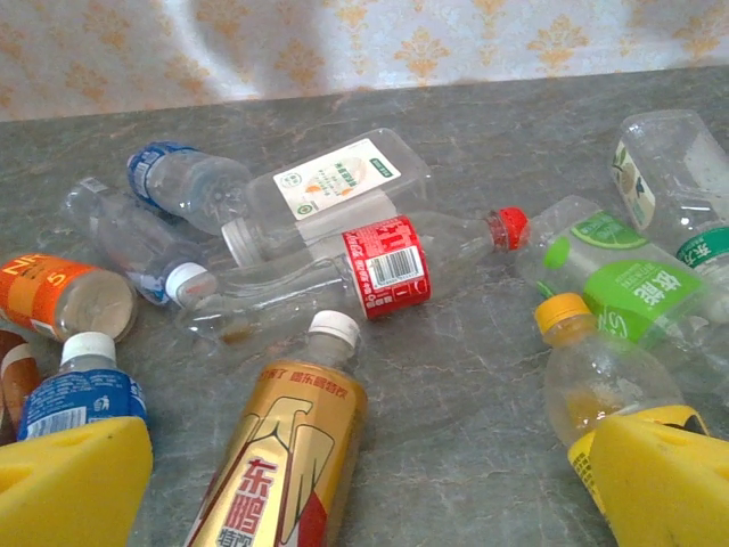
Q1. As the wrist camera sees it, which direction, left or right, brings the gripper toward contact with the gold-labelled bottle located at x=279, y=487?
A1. left

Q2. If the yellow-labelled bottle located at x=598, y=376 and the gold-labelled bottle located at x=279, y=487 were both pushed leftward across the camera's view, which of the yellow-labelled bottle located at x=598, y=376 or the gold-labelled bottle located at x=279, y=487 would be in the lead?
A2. the gold-labelled bottle

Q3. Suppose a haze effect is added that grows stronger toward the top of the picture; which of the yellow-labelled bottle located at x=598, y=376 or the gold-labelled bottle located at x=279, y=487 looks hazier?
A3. the yellow-labelled bottle

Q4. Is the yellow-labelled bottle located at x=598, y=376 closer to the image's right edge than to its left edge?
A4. yes

